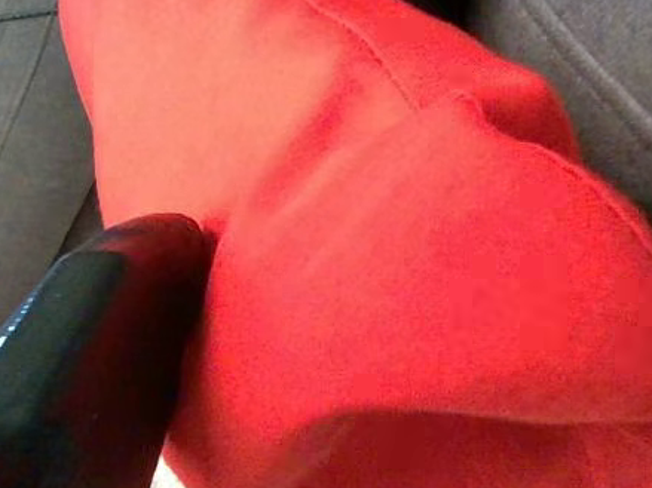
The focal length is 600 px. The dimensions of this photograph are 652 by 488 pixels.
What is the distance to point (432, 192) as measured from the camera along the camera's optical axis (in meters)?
0.061

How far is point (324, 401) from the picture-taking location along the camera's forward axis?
62 millimetres

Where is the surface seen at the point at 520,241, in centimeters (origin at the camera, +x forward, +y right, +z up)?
(5.6, 1.9, 0.0)

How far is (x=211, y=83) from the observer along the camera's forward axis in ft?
0.383

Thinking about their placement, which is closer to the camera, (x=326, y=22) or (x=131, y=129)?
(x=326, y=22)

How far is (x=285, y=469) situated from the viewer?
2.86 inches

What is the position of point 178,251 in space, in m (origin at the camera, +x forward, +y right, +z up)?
(0.079, -0.019, -0.001)

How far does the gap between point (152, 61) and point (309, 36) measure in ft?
0.190

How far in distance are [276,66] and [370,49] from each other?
0.064ft

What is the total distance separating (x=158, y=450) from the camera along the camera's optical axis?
0.229 ft

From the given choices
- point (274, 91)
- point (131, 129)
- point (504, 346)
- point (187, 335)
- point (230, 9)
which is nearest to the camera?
point (504, 346)

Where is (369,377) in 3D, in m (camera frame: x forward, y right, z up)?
(0.059, 0.004, -0.013)

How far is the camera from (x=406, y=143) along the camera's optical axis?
68 millimetres

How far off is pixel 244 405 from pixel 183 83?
0.079 m

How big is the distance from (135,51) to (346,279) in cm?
11.5

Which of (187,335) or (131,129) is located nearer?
(187,335)

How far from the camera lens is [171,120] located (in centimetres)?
12.7

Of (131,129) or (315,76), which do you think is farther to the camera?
(131,129)

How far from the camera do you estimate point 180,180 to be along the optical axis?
11.7 cm

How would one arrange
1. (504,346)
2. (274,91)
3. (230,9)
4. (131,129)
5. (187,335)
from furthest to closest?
(131,129) > (230,9) > (274,91) > (187,335) > (504,346)

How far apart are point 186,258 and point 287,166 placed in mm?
19

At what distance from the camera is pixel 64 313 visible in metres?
0.064

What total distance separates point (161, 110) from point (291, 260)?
7.3 centimetres
